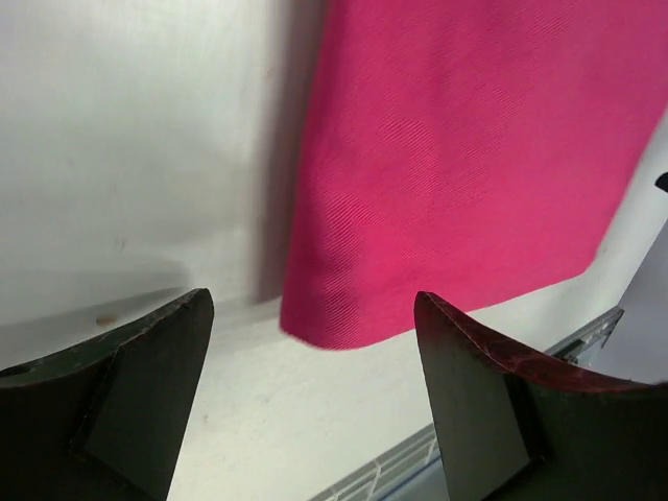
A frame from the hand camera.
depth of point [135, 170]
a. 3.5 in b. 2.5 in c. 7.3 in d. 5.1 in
d.
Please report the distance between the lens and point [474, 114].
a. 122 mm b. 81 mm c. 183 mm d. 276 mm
c.
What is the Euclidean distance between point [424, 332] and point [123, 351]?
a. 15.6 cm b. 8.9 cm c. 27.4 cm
b.
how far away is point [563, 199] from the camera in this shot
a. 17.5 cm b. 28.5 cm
b.
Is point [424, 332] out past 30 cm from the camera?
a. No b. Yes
a.
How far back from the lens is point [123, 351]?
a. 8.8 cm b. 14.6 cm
a.
